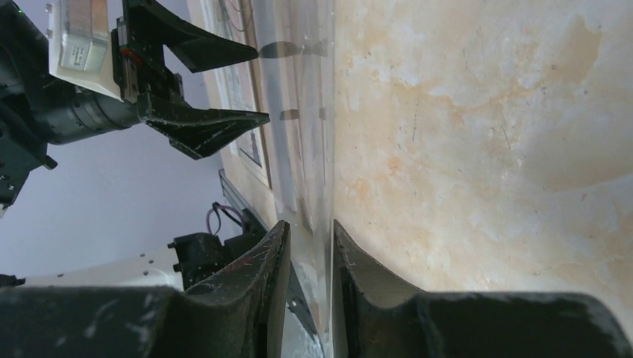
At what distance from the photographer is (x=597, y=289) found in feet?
0.402

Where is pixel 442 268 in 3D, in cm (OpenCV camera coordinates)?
(7.6, 5.3, 19.6)

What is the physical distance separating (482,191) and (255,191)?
430 mm

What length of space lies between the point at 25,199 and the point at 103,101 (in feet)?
1.838

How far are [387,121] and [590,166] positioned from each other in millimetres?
110

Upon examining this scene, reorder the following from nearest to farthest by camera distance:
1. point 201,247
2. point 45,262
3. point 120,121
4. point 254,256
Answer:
1. point 254,256
2. point 120,121
3. point 201,247
4. point 45,262

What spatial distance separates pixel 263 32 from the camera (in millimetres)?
327

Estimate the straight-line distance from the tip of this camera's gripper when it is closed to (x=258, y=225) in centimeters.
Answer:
45.2

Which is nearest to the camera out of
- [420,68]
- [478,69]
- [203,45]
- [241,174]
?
[478,69]

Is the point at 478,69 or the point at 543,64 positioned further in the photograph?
the point at 478,69

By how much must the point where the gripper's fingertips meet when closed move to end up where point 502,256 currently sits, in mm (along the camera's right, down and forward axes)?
(95, 16, 7)

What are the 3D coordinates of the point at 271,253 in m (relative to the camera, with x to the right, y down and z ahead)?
(-0.014, 0.022, 0.101)

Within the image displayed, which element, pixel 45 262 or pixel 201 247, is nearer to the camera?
pixel 201 247

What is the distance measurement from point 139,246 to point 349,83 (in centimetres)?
75.7

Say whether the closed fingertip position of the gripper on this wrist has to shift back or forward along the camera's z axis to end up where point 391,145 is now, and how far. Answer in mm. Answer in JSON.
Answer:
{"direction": "forward", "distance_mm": 57}

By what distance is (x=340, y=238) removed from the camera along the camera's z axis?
0.383 ft

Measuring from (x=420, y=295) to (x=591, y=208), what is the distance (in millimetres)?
123

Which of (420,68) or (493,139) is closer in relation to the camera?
(493,139)

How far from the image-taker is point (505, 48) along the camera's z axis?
12.8 centimetres

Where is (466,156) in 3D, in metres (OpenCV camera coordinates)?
(0.074, -0.012, 0.159)

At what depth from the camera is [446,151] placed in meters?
0.169

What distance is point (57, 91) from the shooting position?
0.877ft

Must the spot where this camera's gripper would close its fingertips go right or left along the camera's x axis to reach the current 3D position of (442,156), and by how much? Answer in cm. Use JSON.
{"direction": "right", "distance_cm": 7.1}

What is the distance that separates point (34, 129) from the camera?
0.278 metres

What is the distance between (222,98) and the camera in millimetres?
561

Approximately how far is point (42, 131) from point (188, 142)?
0.408 feet

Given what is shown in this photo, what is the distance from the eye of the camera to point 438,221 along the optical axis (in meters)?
0.188
